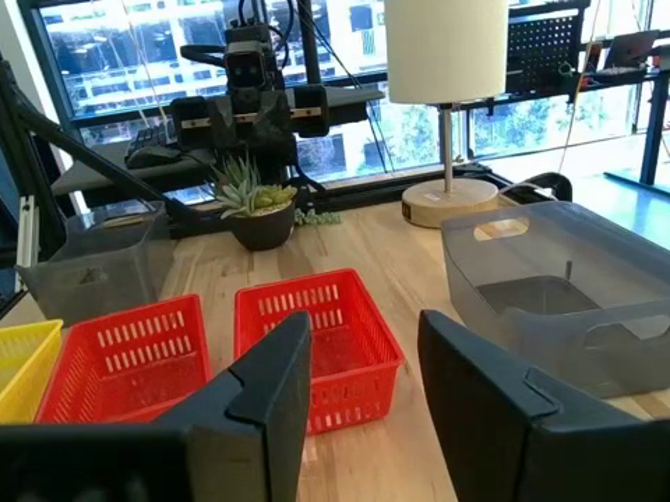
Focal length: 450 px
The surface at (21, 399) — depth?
approx. 334 mm
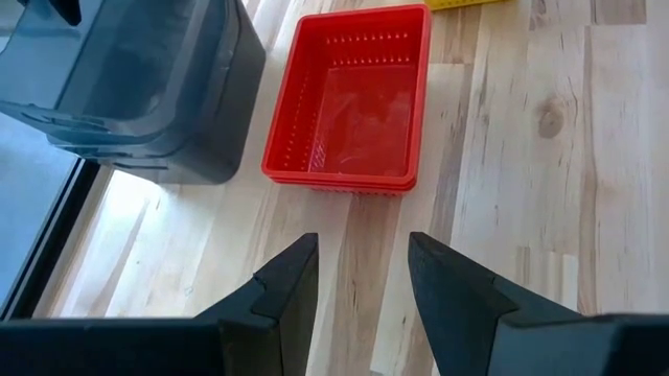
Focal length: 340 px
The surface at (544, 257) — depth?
approx. 250 mm
